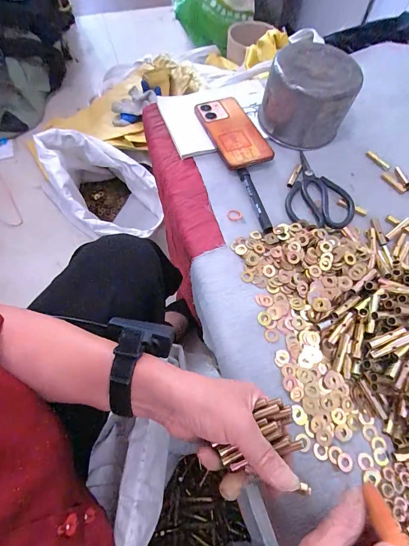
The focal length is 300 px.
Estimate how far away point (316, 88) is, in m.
0.435
